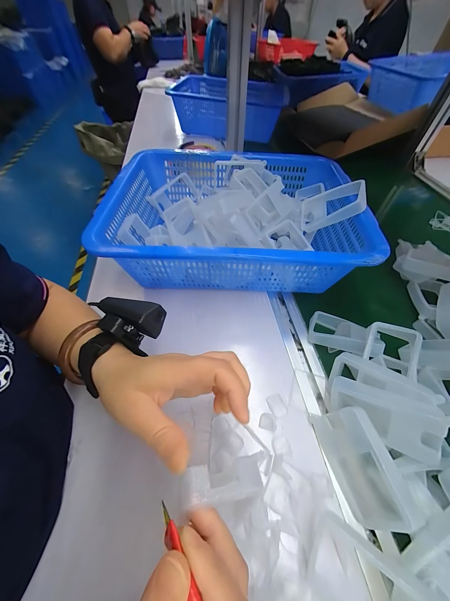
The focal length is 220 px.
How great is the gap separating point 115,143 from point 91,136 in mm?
133

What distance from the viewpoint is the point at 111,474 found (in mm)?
236

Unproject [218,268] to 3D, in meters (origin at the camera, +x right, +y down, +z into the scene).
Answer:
(-0.008, -0.044, 0.310)

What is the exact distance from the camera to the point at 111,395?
0.168 m

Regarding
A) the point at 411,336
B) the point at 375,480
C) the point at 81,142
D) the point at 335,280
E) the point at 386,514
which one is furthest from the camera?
the point at 81,142

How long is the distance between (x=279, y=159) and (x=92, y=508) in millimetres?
583

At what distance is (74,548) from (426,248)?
0.638 meters

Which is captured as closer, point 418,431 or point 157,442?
point 157,442

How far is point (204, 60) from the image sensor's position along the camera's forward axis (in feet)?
5.002

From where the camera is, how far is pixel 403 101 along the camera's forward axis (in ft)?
2.577

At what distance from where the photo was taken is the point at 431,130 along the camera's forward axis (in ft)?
2.040

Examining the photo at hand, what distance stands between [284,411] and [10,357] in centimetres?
27.1

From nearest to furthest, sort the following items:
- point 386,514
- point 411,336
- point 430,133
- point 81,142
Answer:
point 386,514
point 411,336
point 430,133
point 81,142

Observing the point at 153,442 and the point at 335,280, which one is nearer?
the point at 153,442

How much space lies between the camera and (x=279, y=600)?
17.3cm

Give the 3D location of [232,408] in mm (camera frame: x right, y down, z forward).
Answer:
(5, 71, 147)

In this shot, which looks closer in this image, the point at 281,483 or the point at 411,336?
the point at 281,483

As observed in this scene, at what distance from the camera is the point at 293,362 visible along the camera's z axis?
31.1cm

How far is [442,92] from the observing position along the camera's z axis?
575 mm

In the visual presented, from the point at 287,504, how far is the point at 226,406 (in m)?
0.126

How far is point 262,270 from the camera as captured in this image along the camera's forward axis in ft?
1.018

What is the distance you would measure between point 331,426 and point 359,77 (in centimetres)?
141.5

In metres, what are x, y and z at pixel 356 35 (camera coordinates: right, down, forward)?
(0.816, -1.647, 1.396)
